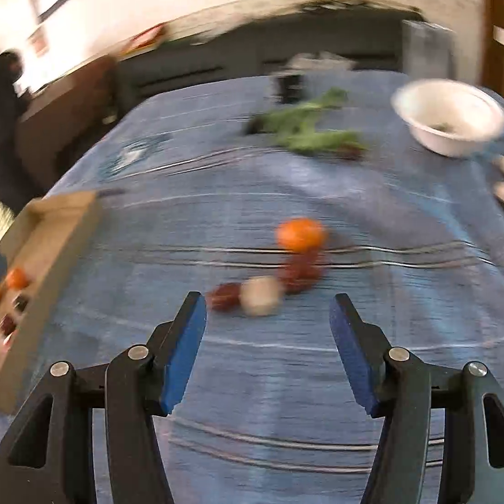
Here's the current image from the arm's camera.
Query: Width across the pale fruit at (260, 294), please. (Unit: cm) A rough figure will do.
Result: That'd be about 4 centimeters.
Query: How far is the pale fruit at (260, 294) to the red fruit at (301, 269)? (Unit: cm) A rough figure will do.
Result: Around 4 centimeters, point to point.
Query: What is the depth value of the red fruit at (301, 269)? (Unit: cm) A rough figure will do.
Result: That's 21 centimeters.
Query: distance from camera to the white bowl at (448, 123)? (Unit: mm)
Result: The white bowl at (448, 123) sits about 325 millimeters away.
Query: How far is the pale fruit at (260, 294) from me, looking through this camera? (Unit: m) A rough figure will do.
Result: Close to 0.21 meters.
